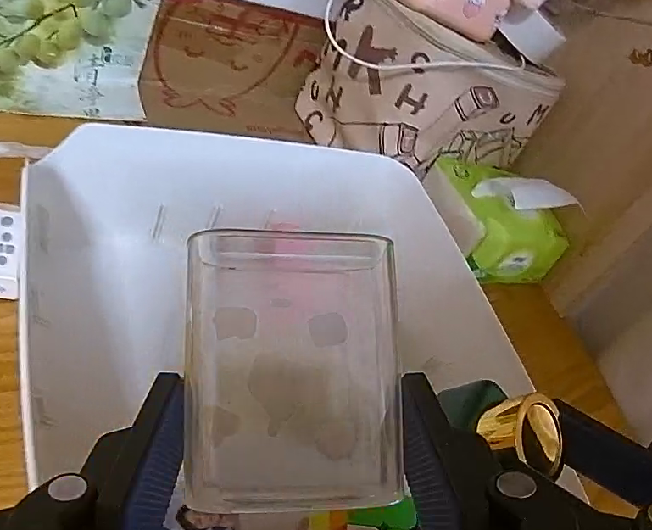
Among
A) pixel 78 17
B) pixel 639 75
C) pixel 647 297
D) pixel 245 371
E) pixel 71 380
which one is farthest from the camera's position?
pixel 647 297

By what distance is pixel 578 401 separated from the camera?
0.41 metres

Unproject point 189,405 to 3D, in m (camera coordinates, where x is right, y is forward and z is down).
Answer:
(-0.029, 0.108, 0.031)

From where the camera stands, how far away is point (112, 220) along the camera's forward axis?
0.30 meters

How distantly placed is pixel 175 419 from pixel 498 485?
0.07 m

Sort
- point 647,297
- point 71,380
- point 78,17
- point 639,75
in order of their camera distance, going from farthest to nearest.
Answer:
point 647,297 → point 639,75 → point 78,17 → point 71,380

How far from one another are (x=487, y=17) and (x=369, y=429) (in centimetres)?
37.3

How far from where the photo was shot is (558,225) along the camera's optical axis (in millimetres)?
460

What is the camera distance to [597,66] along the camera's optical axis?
0.42m

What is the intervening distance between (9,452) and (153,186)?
0.551 feet

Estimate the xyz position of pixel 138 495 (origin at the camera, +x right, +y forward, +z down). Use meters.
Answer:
(-0.030, 0.076, 0.038)

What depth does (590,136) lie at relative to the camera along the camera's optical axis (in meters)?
0.43

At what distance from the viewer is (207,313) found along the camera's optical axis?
0.11 metres

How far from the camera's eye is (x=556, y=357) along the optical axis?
43.7cm

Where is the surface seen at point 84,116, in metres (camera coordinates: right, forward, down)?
(-0.190, 0.368, -0.118)

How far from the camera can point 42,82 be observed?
0.37 meters

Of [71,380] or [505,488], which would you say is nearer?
[505,488]

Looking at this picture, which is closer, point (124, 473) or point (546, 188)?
point (124, 473)

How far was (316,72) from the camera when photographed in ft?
1.54

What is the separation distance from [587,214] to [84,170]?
42.6 cm

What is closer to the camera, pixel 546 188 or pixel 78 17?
pixel 78 17

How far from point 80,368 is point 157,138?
0.13 m

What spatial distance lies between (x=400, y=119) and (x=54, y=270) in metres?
0.27
